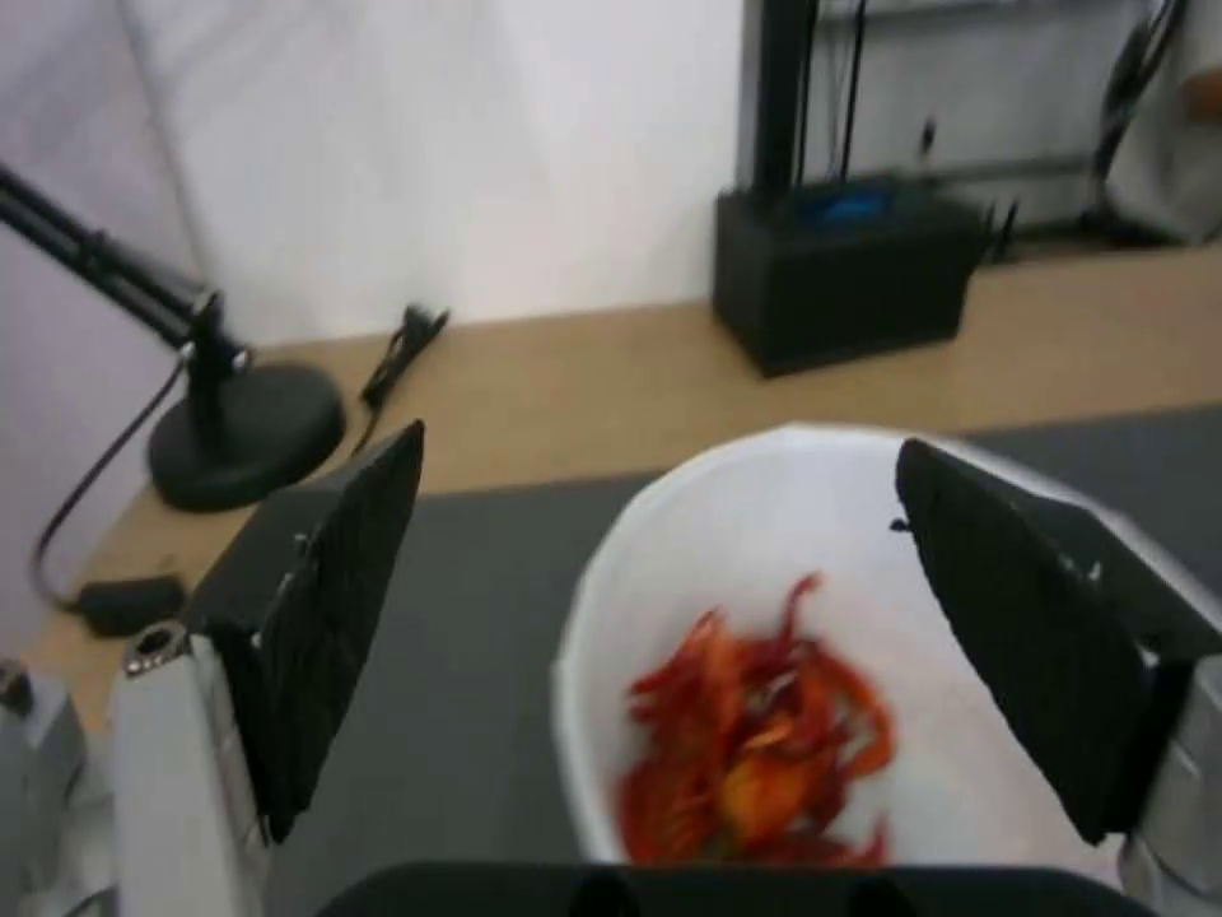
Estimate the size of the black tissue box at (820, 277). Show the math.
Physical size ≈ 22.6 cm
Edge pixels: (714, 288), (979, 261)
Size in the image = √((979 − 714)² + (288 − 261)²) = 266 px
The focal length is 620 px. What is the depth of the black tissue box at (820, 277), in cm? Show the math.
Distance from the camera = focal length × physical size ÷ size in the image = 620 × 22.6 ÷ 266 = 52.7 cm
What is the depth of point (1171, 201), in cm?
167.7
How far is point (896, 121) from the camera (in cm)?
269.7
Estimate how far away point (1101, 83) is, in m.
2.690
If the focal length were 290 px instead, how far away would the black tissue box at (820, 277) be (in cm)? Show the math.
Distance from the camera = focal length × physical size ÷ size in the image = 290 × 22.6 ÷ 266 = 24.6 cm
